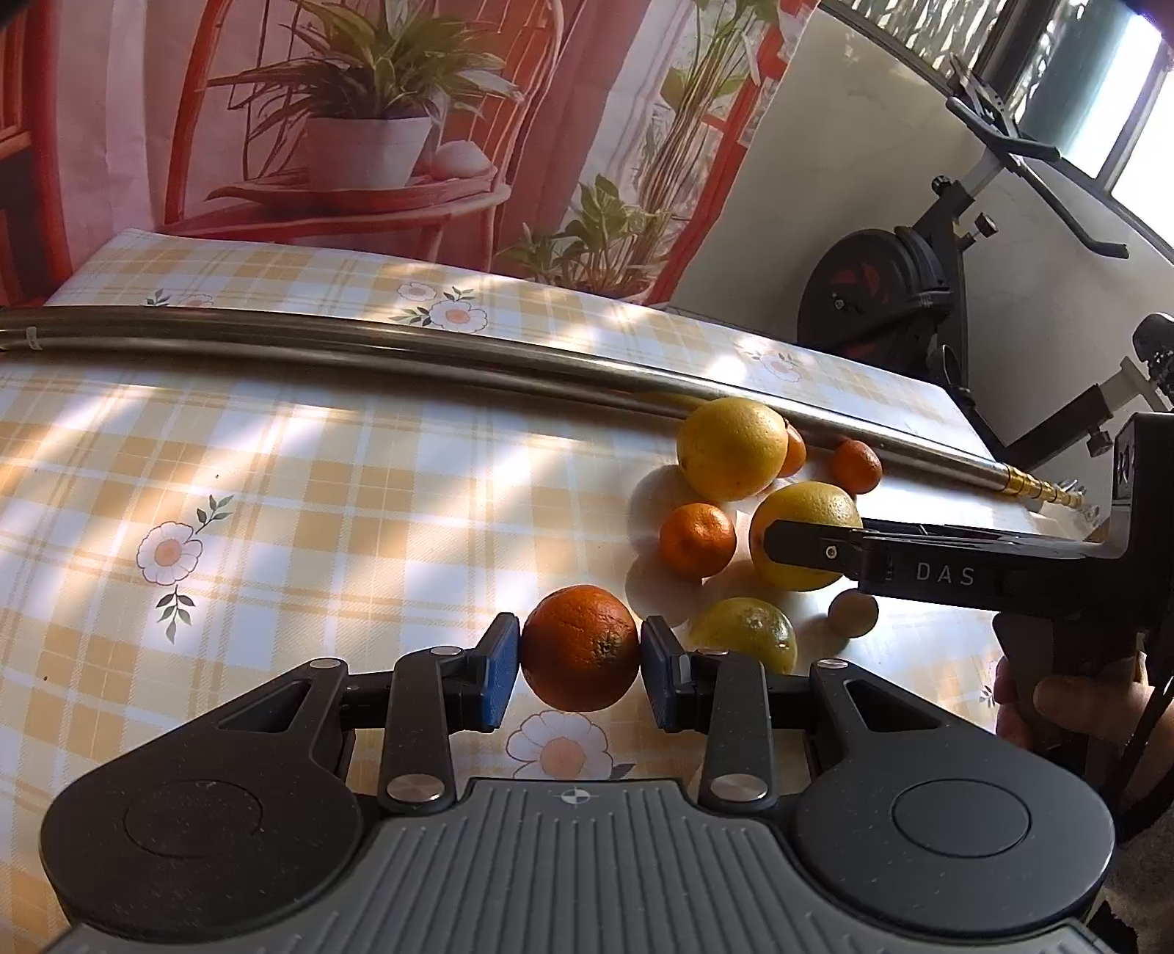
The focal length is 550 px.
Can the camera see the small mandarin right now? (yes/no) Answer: Yes
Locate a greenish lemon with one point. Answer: x=745, y=633
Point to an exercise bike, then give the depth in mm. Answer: x=903, y=294, 1011 mm
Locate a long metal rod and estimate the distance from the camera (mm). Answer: x=367, y=351, 263 mm
